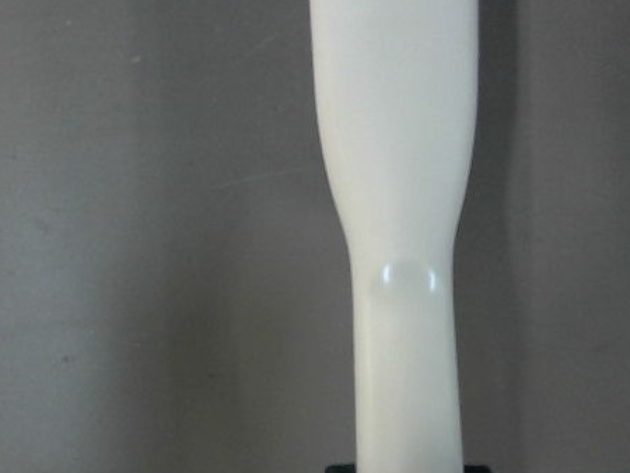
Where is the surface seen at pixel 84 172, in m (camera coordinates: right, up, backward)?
(-0.073, 0.020, -0.213)

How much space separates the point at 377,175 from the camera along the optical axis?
0.493 ft

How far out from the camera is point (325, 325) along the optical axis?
21.2 centimetres

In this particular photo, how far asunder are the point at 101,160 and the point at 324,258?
77mm

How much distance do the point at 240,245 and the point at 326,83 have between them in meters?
0.07

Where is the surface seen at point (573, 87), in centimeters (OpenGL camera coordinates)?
(8.0, 4.6, -19.9)

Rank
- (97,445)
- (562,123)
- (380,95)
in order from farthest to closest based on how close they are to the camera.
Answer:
(97,445)
(562,123)
(380,95)

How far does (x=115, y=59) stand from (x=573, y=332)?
6.66 inches

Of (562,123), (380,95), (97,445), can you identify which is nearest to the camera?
(380,95)

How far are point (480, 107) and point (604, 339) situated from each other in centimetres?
8.5

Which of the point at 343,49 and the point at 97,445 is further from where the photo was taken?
the point at 97,445

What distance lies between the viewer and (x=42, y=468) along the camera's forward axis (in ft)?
0.73

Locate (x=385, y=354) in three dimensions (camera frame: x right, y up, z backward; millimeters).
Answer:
(16, -26, -141)

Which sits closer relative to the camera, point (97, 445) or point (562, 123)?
point (562, 123)

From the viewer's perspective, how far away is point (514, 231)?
20.4 centimetres

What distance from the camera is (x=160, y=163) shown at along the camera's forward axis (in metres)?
0.21

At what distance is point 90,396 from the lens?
0.721 feet

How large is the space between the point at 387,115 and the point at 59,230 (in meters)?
0.12

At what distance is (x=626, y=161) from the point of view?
0.20 m

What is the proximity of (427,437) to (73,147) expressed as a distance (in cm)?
14.5

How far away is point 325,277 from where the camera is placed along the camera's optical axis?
21.1 cm

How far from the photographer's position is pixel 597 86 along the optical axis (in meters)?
0.20

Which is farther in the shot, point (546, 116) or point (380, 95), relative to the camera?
point (546, 116)
